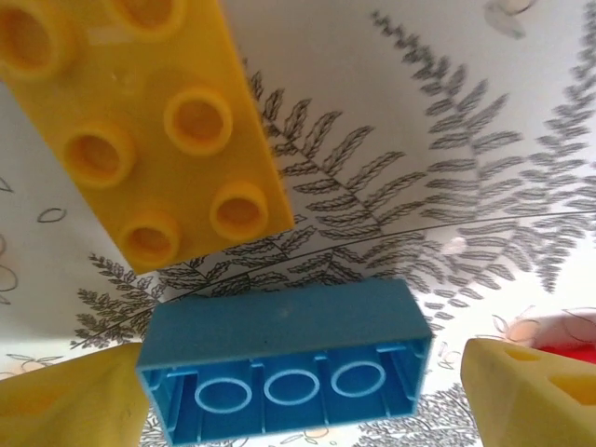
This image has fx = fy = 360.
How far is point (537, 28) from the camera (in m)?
0.07
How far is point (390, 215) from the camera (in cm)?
9.0
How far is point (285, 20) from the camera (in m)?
0.07
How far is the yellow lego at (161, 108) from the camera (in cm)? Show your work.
Real size ≈ 3.1 cm
Edge pixels: (50, 146), (245, 81)
Apparent size = sqrt((245 - 50)^2 + (146 - 81)^2) = 206 px
Distance from the camera = focal length * real size / apparent size = 360 * 3.1 / 206 = 5.4 cm
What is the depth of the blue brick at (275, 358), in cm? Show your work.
Real size ≈ 6.3 cm
Edge pixels: (139, 376), (430, 338)
Apparent size = sqrt((430 - 139)^2 + (376 - 338)^2) = 293 px
Distance from the camera = focal length * real size / apparent size = 360 * 6.3 / 293 = 7.7 cm
